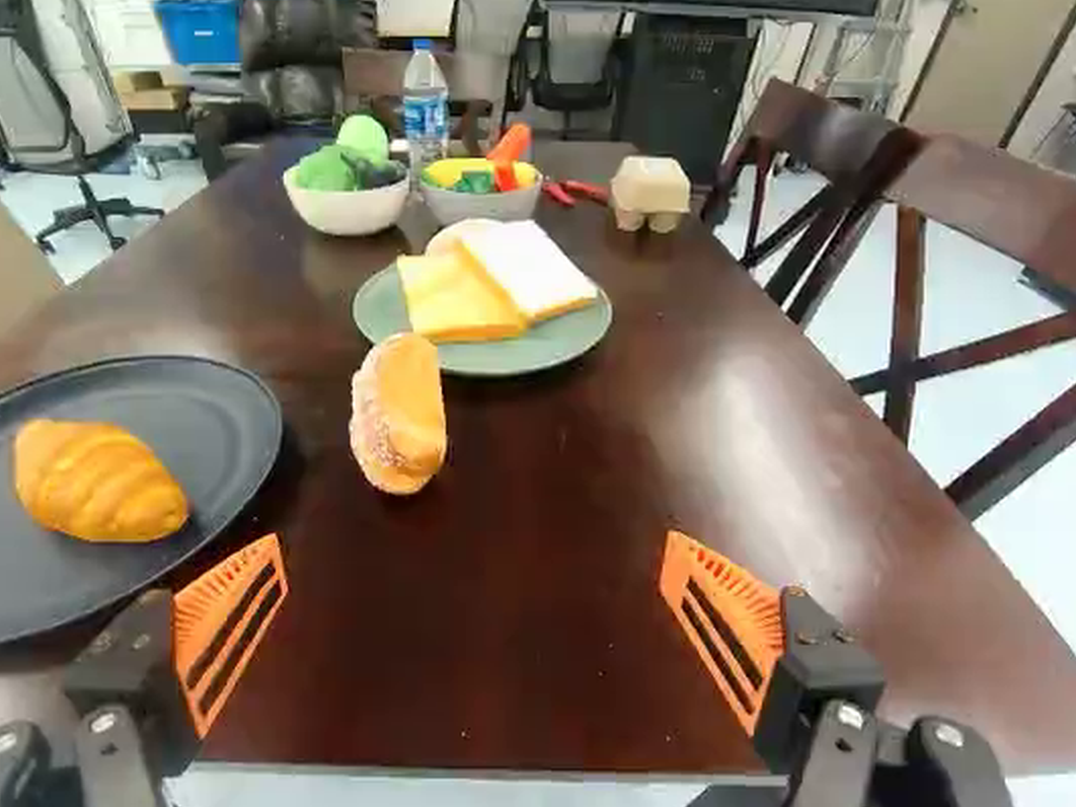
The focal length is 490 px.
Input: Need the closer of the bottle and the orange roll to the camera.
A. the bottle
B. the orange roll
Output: B. the orange roll
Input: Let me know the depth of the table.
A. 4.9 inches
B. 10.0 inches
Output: B. 10.0 inches
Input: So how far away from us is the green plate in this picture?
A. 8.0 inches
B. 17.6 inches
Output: B. 17.6 inches
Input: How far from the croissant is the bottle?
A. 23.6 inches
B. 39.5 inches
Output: A. 23.6 inches
